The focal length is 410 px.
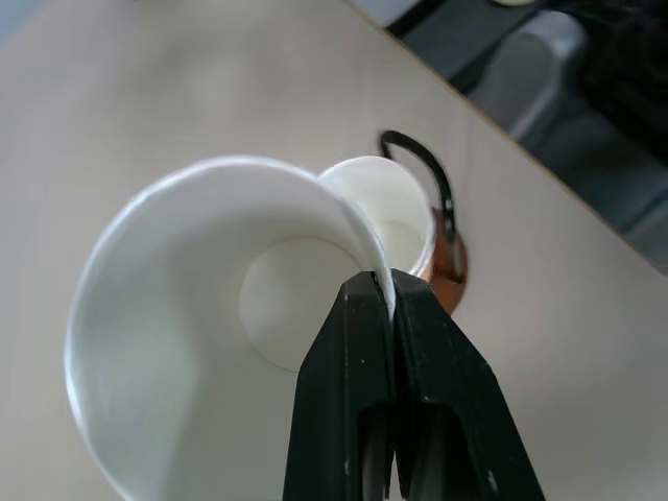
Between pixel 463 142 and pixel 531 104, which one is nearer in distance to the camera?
pixel 463 142

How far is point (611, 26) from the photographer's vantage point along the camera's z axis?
0.359 meters

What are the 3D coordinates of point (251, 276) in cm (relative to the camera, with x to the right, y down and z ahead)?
(-3.0, 0.9, 14.7)

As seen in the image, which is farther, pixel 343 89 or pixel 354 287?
pixel 343 89

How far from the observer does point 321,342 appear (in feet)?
0.218

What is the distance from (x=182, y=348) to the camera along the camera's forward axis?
0.393 feet

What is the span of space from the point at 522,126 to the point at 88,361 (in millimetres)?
469

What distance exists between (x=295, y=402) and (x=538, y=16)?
1.553 feet

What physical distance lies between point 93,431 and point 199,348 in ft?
0.161

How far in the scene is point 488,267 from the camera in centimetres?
28.5

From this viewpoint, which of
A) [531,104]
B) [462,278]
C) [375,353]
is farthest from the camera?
[531,104]

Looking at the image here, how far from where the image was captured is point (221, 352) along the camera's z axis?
13.4 cm

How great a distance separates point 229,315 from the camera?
14.3 cm

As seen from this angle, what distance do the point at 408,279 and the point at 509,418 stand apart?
0.030 m

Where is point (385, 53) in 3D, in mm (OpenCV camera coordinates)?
(44, -169, 348)

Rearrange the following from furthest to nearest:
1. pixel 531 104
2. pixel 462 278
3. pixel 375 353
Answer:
pixel 531 104, pixel 462 278, pixel 375 353

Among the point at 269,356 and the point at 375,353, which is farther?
the point at 269,356

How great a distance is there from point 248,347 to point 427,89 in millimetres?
270

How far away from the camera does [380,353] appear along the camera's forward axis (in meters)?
0.064

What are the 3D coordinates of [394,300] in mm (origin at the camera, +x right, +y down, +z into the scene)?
(11, 9, 75)

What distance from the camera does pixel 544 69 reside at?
0.402 meters

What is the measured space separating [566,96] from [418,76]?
19.0cm

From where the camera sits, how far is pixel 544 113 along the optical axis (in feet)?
1.419
